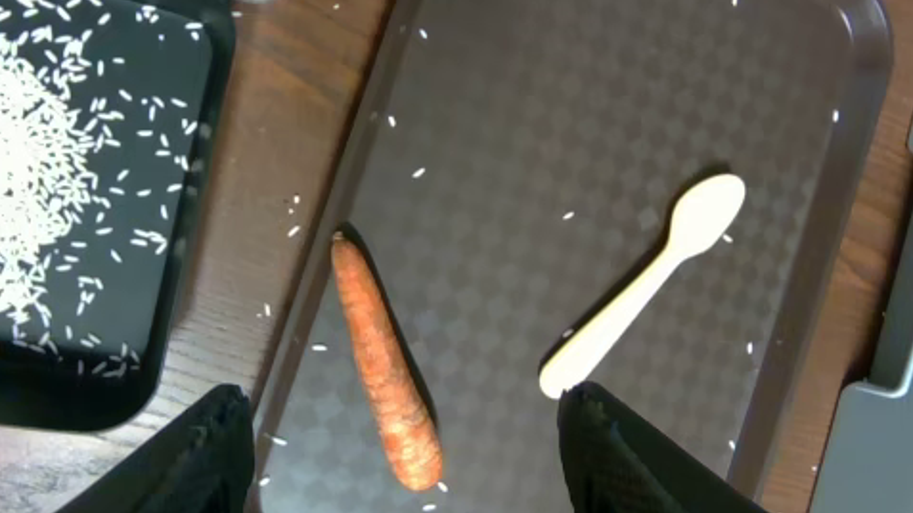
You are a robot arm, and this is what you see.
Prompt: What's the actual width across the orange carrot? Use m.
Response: 0.022

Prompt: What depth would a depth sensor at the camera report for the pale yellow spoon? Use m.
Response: 0.355

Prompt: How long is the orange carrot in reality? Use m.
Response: 0.126

